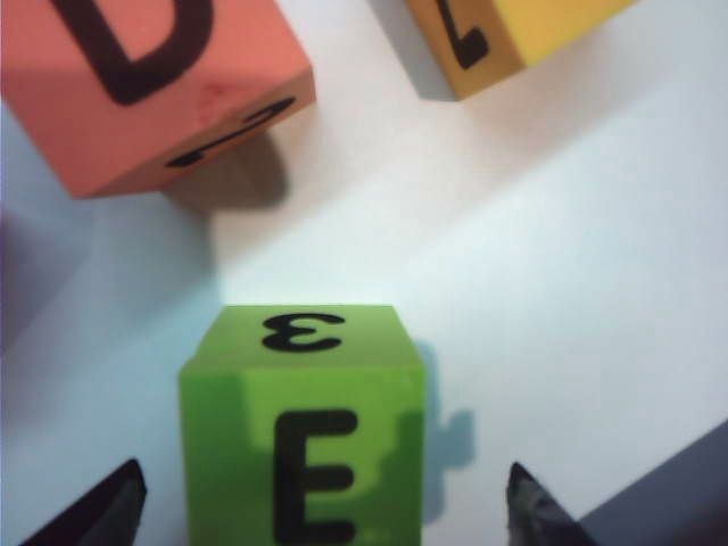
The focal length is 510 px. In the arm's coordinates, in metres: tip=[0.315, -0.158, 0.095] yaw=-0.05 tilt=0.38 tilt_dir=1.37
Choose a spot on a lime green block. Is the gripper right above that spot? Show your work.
Lime green block: at (302, 397)
Going straight down, the gripper lands at: (325, 450)
Error right in the picture ≈ -0.005 m
Error up in the picture ≈ 0.012 m
Picture right, in the arm's axes = (cos(yaw), sin(yaw)) = (cos(-0.05), sin(-0.05)) = (0.999, -0.050)
Picture up, in the arm's axes = (-sin(yaw), cos(yaw)) = (0.050, 0.999)
Move = error right * picture right + error up * picture up = -0.005 * (0.999, -0.050) + 0.012 * (0.050, 0.999) = (-0.004, 0.012) m
New position = tip + move = (0.315, -0.158) + (-0.004, 0.012) = (0.311, -0.146) m
Distance to move = sqrt((-0.004)^2 + 0.012^2) = 0.013 m
Lined up (within 0.02 m)? 0.013 < 0.02, so yes
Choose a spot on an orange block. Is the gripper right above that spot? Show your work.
Orange block: at (130, 91)
Going straight down, the gripper lands at: (325, 450)
Error right in the picture ≈ -0.034 m
Error up in the picture ≈ 0.068 m
Picture right, in the arm's axes = (cos(yaw), sin(yaw)) = (cos(-0.05), sin(-0.05)) = (0.999, -0.050)
Picture up, in the arm's axes = (-sin(yaw), cos(yaw)) = (0.050, 0.999)
Move = error right * picture right + error up * picture up = -0.034 * (0.999, -0.050) + 0.068 * (0.050, 0.999) = (-0.031, 0.070) m
New position = tip + move = (0.315, -0.158) + (-0.031, 0.070) = (0.284, -0.088) m
Distance to move = sqrt((-0.031)^2 + 0.070^2) = 0.077 m
Lined up (within 0.02 m)? 0.077 >= 0.02, so no
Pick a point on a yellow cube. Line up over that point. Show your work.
Yellow cube: at (484, 40)
Going straight down, the gripper lands at: (325, 450)
Error right in the picture ≈ 0.031 m
Error up in the picture ≈ 0.085 m
Picture right, in the arm's axes = (cos(yaw), sin(yaw)) = (cos(-0.05), sin(-0.05)) = (0.999, -0.050)
Picture up, in the arm's axes = (-sin(yaw), cos(yaw)) = (0.050, 0.999)
Move = error right * picture right + error up * picture up = 0.031 * (0.999, -0.050) + 0.085 * (0.050, 0.999) = (0.035, 0.083) m
New position = tip + move = (0.315, -0.158) + (0.035, 0.083) = (0.350, -0.075) m
Distance to move = sqrt(0.035^2 + 0.083^2) = 0.090 m
Lined up to begin with (within 0.02 m)? 0.090 >= 0.02, so no
